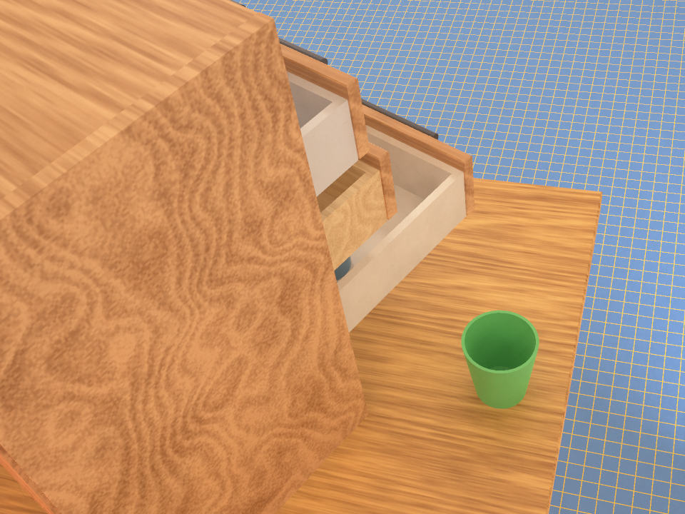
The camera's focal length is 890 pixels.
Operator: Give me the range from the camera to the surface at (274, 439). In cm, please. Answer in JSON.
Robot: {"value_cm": 77.0}
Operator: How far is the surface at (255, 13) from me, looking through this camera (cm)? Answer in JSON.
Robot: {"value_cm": 54.7}
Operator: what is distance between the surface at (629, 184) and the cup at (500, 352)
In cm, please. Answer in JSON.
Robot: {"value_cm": 125.8}
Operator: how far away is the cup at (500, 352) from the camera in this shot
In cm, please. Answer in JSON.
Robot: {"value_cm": 88.4}
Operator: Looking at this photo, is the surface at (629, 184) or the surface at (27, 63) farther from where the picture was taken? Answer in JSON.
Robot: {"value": "surface at (629, 184)"}
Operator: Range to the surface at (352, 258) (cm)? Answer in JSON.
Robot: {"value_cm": 88.4}
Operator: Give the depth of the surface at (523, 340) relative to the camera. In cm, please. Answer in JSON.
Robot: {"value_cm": 85.5}
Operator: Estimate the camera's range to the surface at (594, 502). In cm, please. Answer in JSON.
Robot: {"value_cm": 154.5}
